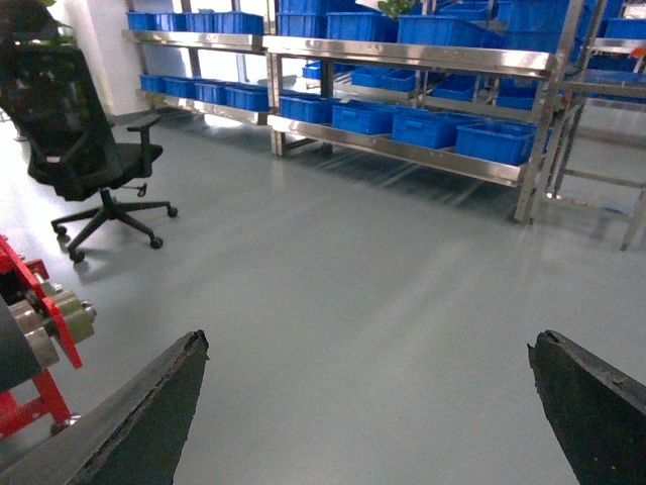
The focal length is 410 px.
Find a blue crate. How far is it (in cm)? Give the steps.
Location: (503, 141)
Endpoints: (457, 137), (532, 146)
Size in pixels = sqrt((532 - 457)^2 + (146 - 137)^2) = 76 px
Real size: about 41.3 cm
Depth = focal length * real size / size in pixels = 410 * 41.3 / 76 = 222.8 cm
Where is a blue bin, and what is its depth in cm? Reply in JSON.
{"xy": [293, 24], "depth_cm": 267.3}
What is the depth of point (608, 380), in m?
0.081
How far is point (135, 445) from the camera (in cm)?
7.0
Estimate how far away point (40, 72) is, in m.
1.583
